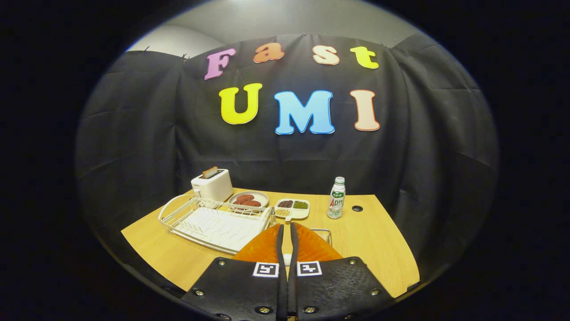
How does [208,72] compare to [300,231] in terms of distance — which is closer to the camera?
[300,231]

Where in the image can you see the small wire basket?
[326, 232]

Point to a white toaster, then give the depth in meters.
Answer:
(213, 184), 0.612 meters

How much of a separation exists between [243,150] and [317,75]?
2.350ft

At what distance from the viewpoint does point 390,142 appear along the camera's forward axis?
2.389 feet

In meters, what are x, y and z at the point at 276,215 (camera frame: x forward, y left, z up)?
(0.570, 0.054, -0.232)

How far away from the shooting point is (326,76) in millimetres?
708

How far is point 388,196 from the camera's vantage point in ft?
2.615

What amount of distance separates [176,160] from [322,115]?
112.7 centimetres

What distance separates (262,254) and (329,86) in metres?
0.924

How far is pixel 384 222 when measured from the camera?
1.535ft

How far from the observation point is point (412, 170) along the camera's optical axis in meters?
0.639

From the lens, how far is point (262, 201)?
70.7cm

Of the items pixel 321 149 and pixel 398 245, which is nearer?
pixel 398 245

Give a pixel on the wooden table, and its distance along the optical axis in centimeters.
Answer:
(374, 240), 37.9 centimeters

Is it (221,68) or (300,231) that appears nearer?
(300,231)

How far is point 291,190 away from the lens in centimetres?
90.7

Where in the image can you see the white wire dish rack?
[221,227]

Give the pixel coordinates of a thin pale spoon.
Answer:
[287,257]

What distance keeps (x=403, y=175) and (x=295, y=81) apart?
0.942m

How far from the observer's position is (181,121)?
844mm

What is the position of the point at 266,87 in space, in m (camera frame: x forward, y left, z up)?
(0.771, 0.141, 0.561)

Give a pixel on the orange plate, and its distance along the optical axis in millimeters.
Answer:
[311,247], 90 millimeters
